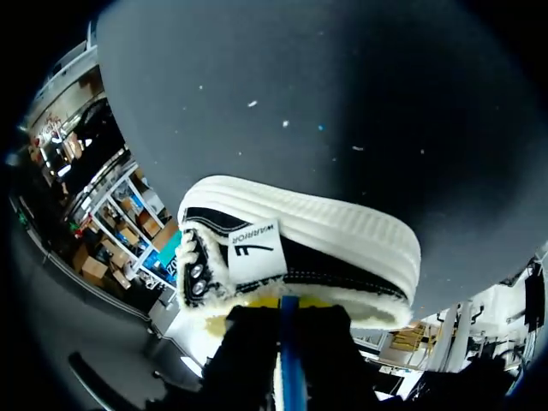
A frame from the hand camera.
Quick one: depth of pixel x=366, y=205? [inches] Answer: ~3.7 in
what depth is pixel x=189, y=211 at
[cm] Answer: ~16.0 cm
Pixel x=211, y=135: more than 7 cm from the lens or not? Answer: yep
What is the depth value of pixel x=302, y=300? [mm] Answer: ~89 mm
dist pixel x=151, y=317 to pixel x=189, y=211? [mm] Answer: ~5458 mm
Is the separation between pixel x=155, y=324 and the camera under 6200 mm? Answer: yep
